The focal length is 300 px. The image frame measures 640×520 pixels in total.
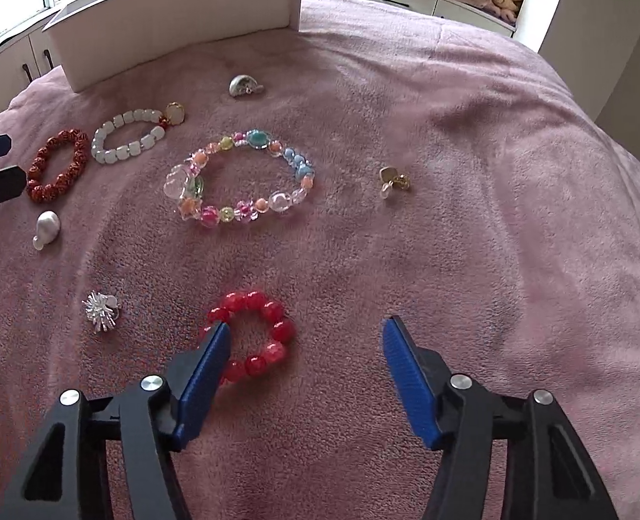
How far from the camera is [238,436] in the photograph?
107 millimetres

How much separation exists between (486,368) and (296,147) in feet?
0.56

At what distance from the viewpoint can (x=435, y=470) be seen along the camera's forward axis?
0.10m

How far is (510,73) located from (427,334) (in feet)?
1.00

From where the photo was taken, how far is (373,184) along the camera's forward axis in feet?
0.58

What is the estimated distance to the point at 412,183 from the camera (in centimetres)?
18.0

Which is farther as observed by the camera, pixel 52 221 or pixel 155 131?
pixel 155 131

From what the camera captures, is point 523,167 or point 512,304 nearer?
point 512,304

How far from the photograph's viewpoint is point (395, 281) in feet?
0.48

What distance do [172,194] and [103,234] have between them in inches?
1.91

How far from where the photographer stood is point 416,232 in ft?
0.53

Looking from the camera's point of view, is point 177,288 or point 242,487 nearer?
point 242,487

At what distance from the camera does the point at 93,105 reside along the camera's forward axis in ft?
0.63

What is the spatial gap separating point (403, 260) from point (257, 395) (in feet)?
0.32

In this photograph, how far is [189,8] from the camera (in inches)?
8.27

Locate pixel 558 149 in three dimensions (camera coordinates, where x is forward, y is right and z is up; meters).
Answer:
(0.178, 0.201, 0.088)

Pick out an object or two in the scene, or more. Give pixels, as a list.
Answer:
- glossy red bracelet (255,338)

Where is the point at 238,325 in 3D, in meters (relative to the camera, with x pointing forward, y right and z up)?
(0.129, -0.036, -0.030)
